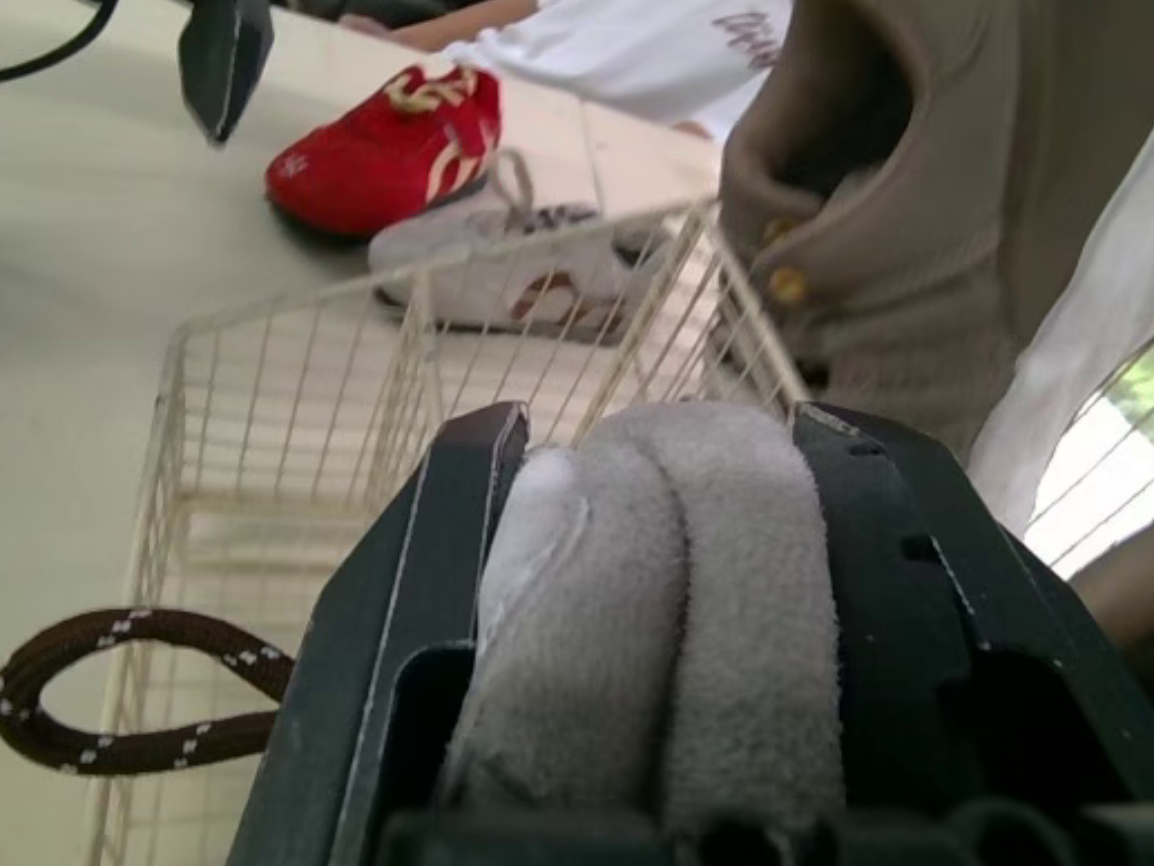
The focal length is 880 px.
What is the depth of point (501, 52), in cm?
92.8
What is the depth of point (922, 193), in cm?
17.4
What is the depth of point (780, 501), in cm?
6.7
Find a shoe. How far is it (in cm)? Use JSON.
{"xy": [409, 150], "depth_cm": 47.0}
